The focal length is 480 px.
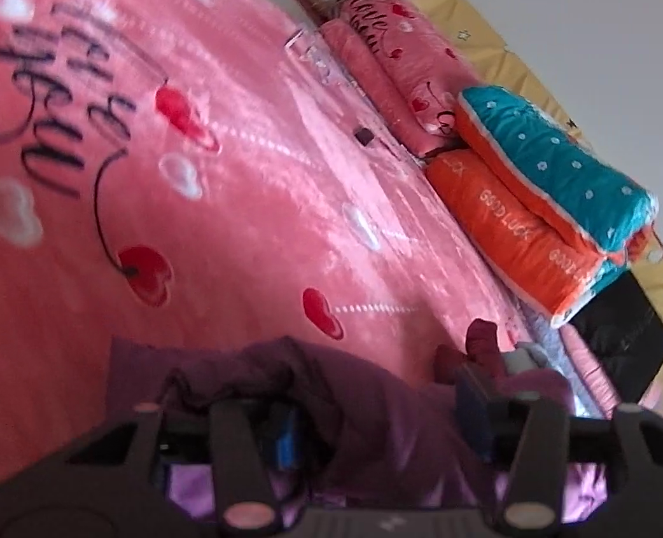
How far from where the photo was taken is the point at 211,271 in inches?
14.63

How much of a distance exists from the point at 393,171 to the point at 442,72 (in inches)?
20.72

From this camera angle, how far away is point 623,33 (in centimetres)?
150.1

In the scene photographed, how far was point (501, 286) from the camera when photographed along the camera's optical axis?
1261mm

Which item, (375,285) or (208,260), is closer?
(208,260)

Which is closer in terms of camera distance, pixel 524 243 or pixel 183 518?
pixel 183 518

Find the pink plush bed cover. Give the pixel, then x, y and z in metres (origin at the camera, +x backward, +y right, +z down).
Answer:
(242,177), at (-0.499, -0.096, -0.097)

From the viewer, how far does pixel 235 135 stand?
1.769 feet

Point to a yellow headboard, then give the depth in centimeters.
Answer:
[497,43], 171.5 centimeters

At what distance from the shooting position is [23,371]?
19.8cm

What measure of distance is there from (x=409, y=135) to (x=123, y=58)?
41.85 inches

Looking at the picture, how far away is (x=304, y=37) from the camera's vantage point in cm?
129.3

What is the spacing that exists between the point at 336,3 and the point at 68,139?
5.780 ft

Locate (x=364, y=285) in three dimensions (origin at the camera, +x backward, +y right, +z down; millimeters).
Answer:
(-585, 41, 21)

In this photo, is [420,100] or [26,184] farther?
[420,100]

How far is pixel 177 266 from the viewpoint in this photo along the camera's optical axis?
340 mm

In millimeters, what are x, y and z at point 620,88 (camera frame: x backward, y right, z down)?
(-1530, 1115, -724)

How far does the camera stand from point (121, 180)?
1.112ft

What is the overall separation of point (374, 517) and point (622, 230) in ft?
3.916
